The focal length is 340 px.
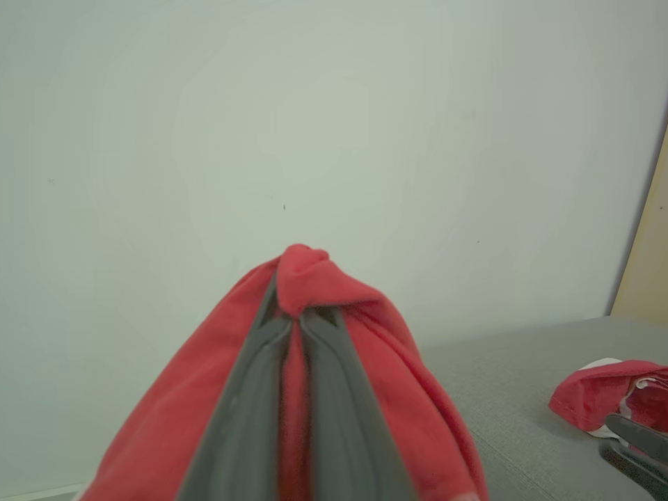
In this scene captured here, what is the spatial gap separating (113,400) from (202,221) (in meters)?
0.364

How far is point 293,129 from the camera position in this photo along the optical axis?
1.987ft

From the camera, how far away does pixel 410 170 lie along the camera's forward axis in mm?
754

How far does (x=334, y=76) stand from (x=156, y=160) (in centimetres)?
34.5

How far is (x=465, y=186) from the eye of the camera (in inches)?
33.25

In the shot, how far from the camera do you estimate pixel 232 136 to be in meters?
0.556

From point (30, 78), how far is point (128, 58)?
0.133m

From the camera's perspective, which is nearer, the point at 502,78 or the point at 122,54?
the point at 122,54

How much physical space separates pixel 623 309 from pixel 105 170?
4.927 ft

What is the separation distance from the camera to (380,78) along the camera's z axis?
66.3 cm

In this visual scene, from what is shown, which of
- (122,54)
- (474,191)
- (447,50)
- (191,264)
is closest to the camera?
(122,54)

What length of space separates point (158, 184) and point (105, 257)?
0.146 m

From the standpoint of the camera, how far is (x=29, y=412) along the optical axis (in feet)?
1.571

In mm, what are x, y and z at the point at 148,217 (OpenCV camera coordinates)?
(-301, -55, 518)

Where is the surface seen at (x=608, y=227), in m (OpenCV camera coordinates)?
(0.927, -0.076, 1.217)

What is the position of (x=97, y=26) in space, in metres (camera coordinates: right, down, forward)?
(-0.326, -0.313, 0.427)

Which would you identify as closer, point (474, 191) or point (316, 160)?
point (316, 160)

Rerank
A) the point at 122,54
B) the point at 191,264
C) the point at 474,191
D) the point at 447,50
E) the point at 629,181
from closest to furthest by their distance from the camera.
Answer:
the point at 122,54, the point at 191,264, the point at 447,50, the point at 474,191, the point at 629,181

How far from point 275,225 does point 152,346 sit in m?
0.315

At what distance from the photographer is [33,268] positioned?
1.468 feet

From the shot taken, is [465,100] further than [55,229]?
Yes

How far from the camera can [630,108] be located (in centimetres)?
107.6

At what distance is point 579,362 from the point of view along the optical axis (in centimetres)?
71.6
